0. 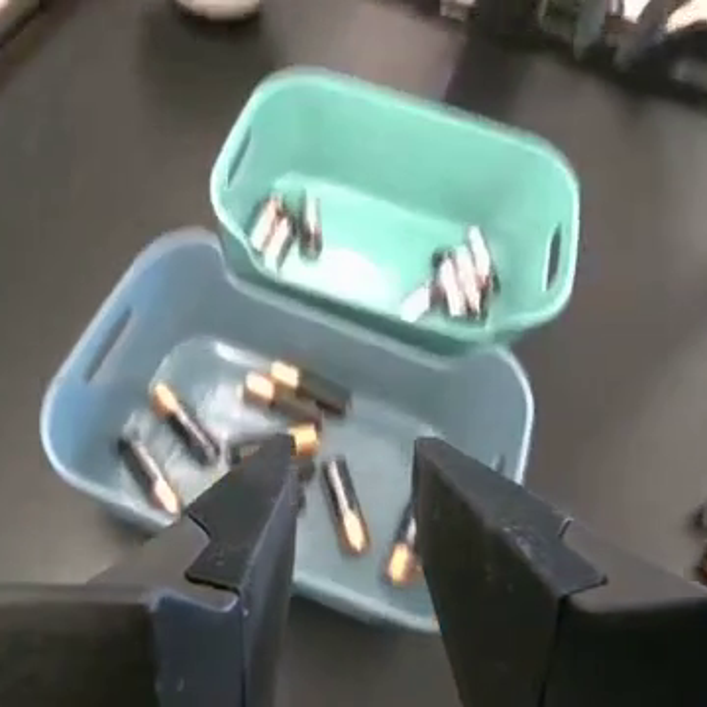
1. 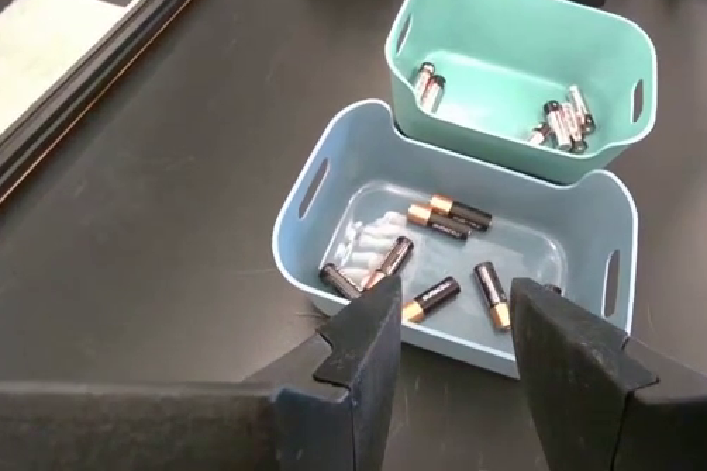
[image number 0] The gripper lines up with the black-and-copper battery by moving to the left.
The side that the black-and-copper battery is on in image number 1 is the right.
